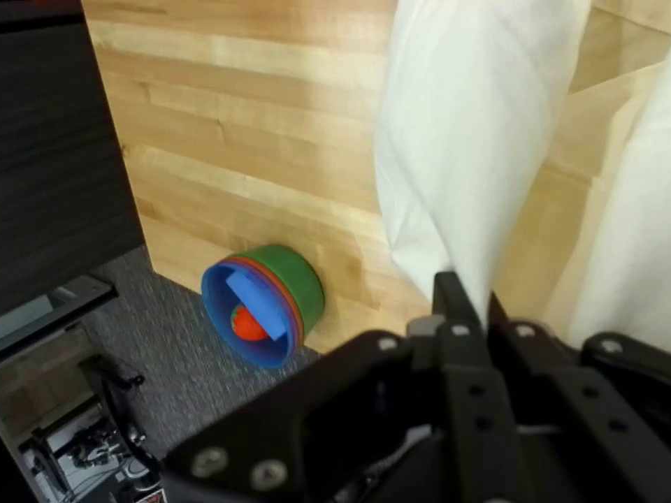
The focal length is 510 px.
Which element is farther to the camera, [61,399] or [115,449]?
[115,449]

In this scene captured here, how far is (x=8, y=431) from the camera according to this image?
152.70 inches

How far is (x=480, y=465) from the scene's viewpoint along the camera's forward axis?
0.07 m

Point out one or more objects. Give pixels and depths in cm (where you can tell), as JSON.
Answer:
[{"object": "table", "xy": [238, 133], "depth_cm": 50.0}, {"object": "bag", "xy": [469, 119]}]

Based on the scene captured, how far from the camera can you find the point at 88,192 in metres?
0.89

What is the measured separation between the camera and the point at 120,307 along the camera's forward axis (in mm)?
3607

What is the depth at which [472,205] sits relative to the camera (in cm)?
15.5

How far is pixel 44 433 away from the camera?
4102 mm

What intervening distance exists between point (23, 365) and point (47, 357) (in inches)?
6.54

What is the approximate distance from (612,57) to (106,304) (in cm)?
392.0

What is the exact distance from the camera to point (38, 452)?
402.2 centimetres

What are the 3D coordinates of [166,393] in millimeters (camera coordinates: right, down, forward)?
(-1222, 1033, 3819)

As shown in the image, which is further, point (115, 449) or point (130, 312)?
point (115, 449)

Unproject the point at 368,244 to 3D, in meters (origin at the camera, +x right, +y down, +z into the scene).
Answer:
(0.030, -0.006, 0.463)

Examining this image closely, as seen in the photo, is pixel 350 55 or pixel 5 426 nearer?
pixel 350 55

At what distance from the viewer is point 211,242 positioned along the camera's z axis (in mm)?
614

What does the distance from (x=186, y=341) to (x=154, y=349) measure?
495 mm

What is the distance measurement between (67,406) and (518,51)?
4.82 m
